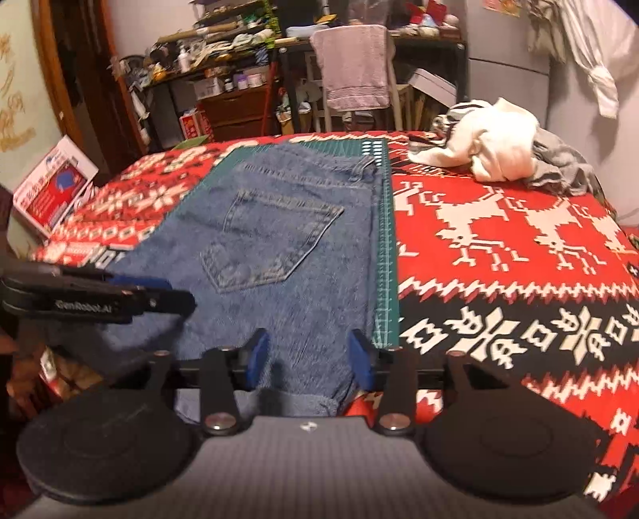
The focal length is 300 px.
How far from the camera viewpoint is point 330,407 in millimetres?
157

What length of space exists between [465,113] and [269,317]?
0.471 metres

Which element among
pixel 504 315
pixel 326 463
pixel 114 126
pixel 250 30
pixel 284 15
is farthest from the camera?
pixel 114 126

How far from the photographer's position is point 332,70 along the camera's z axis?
1026mm

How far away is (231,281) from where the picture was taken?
24.3cm

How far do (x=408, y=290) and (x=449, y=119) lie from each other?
380mm

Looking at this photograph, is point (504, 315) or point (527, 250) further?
point (527, 250)

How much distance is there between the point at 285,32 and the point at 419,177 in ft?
4.897

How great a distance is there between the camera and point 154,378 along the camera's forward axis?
0.070 metres

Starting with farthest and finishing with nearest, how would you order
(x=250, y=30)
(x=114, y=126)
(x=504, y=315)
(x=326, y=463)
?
(x=114, y=126) → (x=250, y=30) → (x=504, y=315) → (x=326, y=463)

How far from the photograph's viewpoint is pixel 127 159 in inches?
87.41

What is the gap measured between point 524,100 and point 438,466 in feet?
5.837

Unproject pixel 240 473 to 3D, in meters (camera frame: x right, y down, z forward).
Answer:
(-0.012, 0.037, 0.041)

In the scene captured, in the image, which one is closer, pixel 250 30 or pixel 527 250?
pixel 527 250

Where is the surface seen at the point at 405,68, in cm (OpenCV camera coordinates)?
(53.9, -107.4, 131.5)

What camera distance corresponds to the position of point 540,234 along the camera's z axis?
247 millimetres

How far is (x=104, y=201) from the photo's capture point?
497 mm

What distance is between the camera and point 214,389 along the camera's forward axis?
0.218ft

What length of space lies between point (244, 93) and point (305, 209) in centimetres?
166.3

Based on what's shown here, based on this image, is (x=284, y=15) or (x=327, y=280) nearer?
(x=327, y=280)

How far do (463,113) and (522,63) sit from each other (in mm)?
1244

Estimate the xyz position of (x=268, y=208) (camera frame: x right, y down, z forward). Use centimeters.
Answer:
(-4.0, -5.5, 30.1)

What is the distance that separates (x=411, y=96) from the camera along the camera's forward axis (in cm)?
129.7
